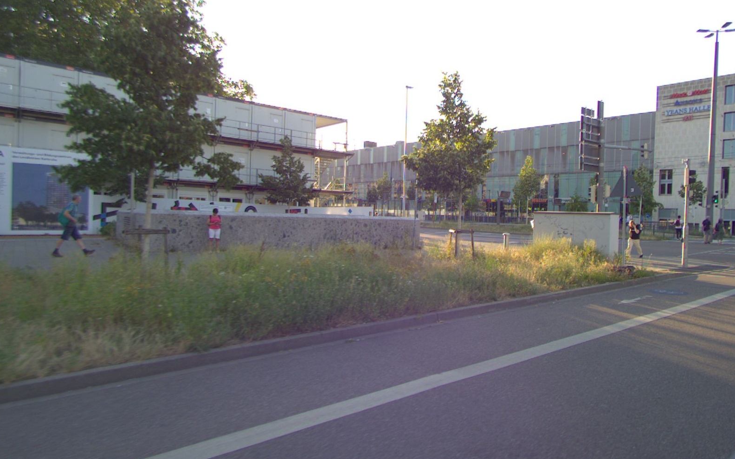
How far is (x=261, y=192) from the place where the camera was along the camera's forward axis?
105 feet

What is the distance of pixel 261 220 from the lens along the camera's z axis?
17.8 metres

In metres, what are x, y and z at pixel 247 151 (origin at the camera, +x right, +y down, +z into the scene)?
(-8.05, -5.05, 31.13)

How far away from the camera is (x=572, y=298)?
28.5 feet

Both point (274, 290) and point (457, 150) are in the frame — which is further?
point (457, 150)

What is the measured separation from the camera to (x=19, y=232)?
74.4 feet

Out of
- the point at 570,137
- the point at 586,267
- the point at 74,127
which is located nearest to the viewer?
the point at 74,127

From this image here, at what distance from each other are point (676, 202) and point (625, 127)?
13.4 m

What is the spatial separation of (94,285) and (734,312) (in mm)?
10032

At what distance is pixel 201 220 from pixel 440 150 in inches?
342

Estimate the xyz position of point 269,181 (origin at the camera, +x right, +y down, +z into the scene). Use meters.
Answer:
(-5.85, -2.76, 27.90)

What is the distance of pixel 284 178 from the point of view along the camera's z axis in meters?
28.8

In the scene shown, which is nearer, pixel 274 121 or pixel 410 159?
pixel 410 159

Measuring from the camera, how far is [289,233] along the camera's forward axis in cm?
1857

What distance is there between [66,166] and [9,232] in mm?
19154

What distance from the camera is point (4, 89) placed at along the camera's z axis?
923 inches

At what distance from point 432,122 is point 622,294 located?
7.55 m

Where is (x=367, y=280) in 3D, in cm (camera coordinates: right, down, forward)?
(1, 80, 755)

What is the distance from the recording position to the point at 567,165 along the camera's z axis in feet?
251

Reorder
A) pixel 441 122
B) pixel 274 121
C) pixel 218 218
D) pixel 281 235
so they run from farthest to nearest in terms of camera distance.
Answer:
pixel 274 121 > pixel 281 235 > pixel 218 218 > pixel 441 122

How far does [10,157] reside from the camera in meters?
22.3

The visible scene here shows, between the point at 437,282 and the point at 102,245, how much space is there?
1425cm

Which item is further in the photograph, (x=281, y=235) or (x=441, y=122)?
(x=281, y=235)
